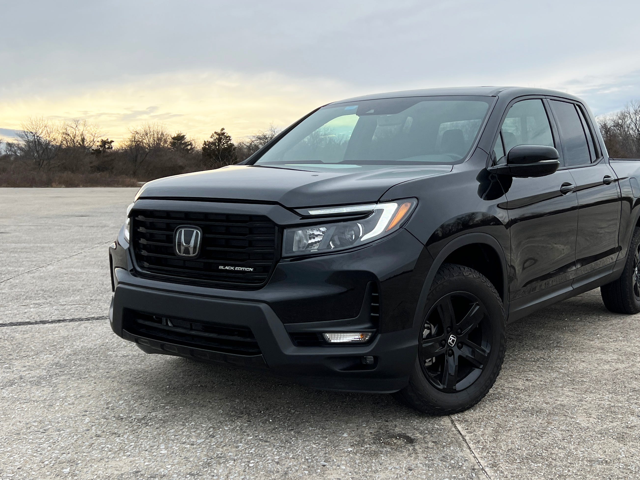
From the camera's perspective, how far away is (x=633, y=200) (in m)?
5.46

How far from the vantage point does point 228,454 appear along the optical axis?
3051 mm

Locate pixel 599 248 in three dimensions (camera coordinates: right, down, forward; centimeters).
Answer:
(206, 6, 488)

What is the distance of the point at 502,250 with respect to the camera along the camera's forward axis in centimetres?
367

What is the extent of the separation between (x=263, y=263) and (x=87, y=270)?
5824mm

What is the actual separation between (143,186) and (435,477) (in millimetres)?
2058

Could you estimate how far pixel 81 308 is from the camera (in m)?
6.23

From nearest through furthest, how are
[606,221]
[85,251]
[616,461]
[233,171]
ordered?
[616,461] < [233,171] < [606,221] < [85,251]

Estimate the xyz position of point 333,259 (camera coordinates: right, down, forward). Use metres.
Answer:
(0.06, 0.08, 2.98)

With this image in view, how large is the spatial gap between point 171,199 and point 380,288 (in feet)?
3.86

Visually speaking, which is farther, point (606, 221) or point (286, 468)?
point (606, 221)

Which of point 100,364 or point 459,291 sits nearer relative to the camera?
point 459,291

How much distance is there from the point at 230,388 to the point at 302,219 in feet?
4.50

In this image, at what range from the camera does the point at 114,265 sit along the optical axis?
3858 millimetres

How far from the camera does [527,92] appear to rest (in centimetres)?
459

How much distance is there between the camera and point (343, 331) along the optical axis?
3.02 metres

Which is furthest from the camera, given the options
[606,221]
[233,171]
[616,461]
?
[606,221]

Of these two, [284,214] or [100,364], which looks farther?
[100,364]

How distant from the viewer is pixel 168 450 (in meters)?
3.11

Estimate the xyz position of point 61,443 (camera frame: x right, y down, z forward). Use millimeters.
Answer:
(-1189, 941, 3232)

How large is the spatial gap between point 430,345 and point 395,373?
283 mm

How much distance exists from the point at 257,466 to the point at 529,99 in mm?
3062

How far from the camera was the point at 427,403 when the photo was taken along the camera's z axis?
10.9 feet
